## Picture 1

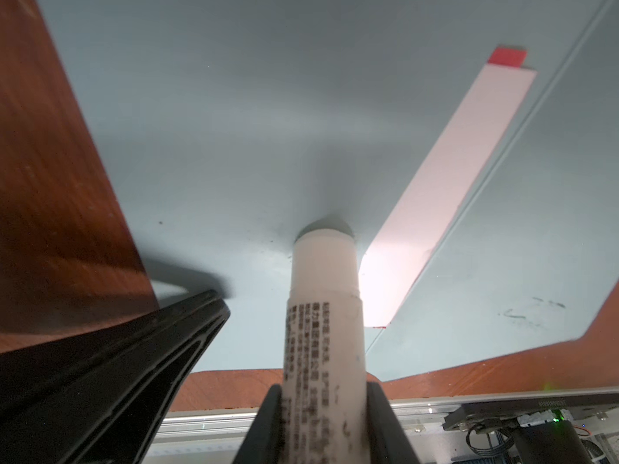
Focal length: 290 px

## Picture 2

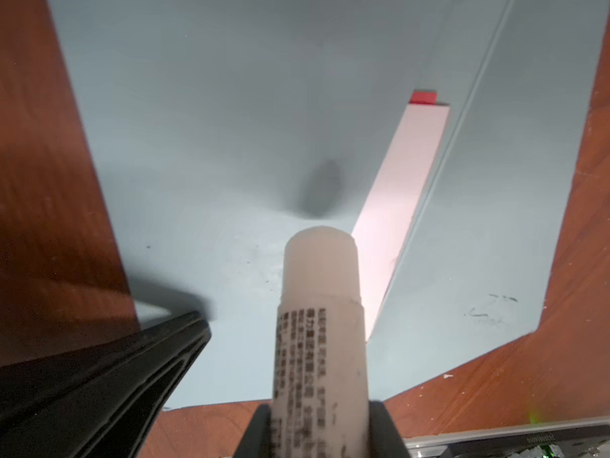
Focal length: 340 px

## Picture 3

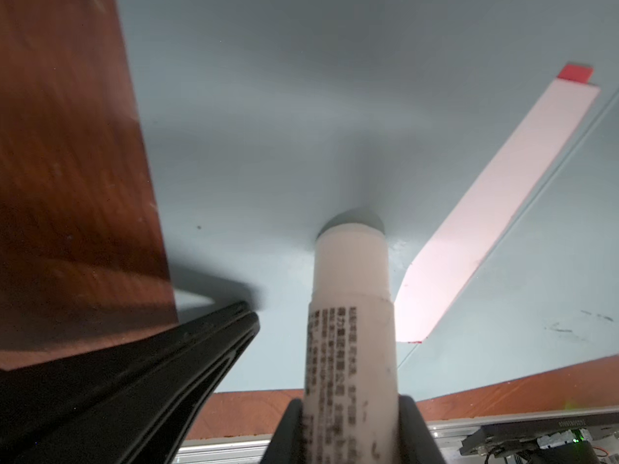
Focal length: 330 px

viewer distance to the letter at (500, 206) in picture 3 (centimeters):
10.2
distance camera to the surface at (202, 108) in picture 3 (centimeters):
7.9
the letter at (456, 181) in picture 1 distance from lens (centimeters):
9.3
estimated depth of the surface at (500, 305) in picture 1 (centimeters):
15.2
